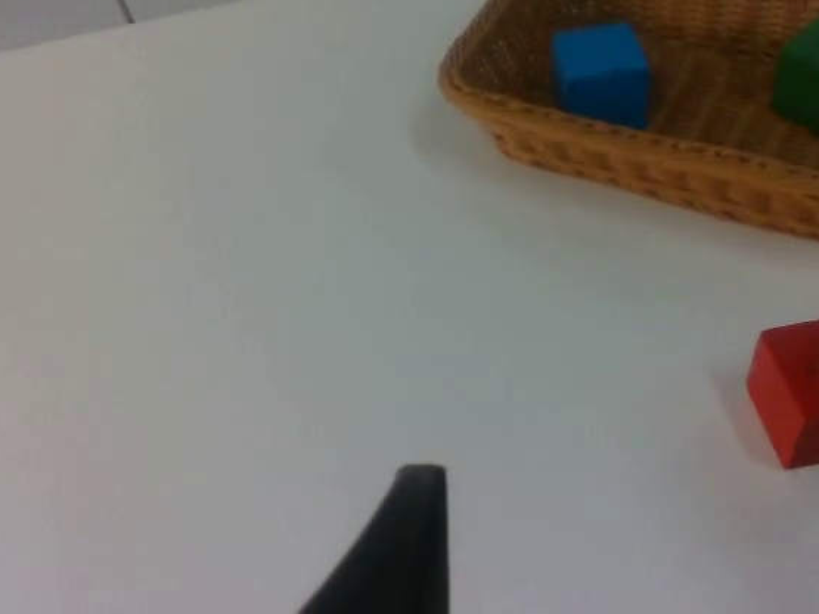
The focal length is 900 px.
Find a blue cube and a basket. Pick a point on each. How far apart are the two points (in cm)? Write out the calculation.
Blue cube: at (599, 61), depth ≈ 54.6 cm
Basket: at (713, 16), depth ≈ 61.5 cm
Offset across the image ≈ 9.7 cm
Depth offset = 61.5 − 54.6 = 6.9 cm
Total distance = √(offset across the image² + depth offset²) = √(9.7² + 6.9²) = 11.9 cm
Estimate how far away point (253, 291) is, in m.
0.530
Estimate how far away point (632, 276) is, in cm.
51.6
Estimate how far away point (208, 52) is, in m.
0.688
